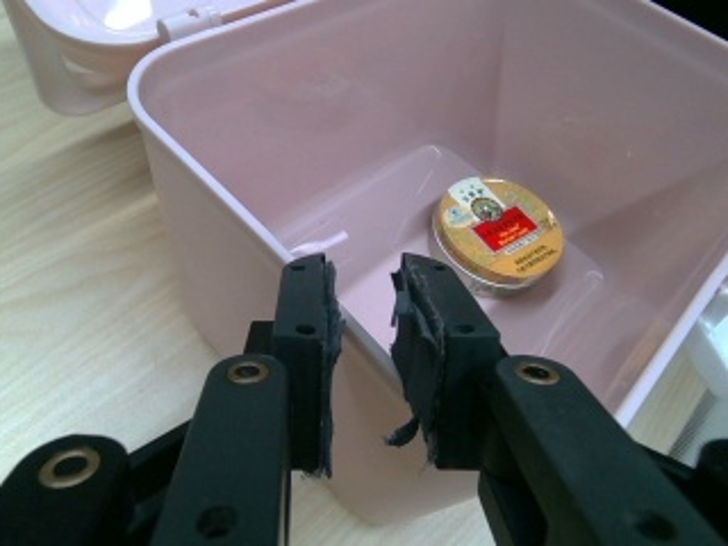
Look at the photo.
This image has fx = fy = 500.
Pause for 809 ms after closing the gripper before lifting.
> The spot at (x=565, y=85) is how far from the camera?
26.1 cm
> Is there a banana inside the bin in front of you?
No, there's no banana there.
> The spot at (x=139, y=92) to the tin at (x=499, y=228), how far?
18.9 cm
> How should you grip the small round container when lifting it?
By its sides, gently but firmly
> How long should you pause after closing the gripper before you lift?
809 ms
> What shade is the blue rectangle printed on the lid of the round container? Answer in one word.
Red
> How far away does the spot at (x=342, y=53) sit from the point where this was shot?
22.4 cm
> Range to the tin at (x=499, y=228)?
26.9 cm
